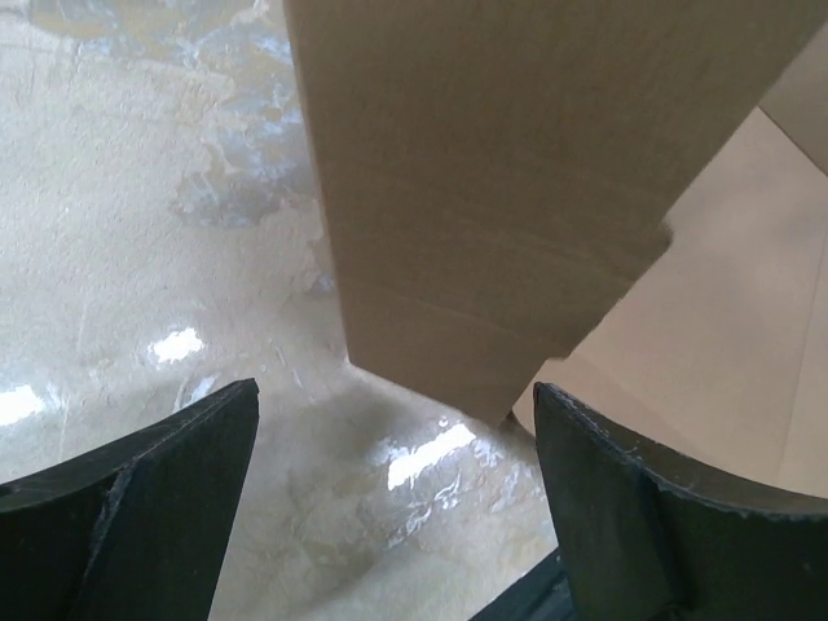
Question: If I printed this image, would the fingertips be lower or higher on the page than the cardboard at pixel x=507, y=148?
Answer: lower

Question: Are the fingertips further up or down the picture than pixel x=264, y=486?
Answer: up

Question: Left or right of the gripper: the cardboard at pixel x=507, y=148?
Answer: right

